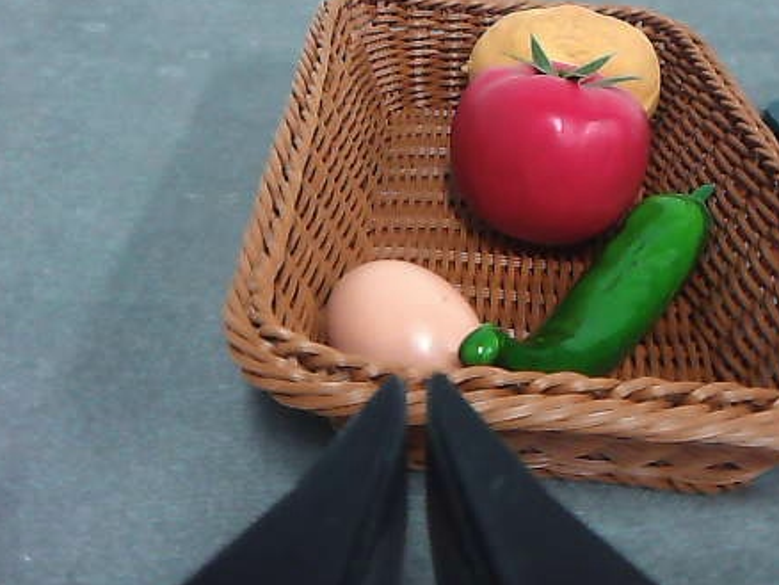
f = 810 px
### How far is it, along the gripper's heading, from the fingertips to the tomato @ <548, 146>?
Projected onto the approach axis, the distance from the fingertips to the tomato @ <548, 146> comes to 18.7 centimeters.

### How far is it, along the gripper's heading, from the fingertips to the pale egg @ <393, 315>?
Projected onto the approach axis, the distance from the fingertips to the pale egg @ <393, 315> comes to 11.2 centimeters.

### How far is it, along the gripper's heading, from the fingertips to the green pepper @ <619, 297>?
Projected onto the approach axis, the distance from the fingertips to the green pepper @ <619, 297> comes to 14.1 centimeters.

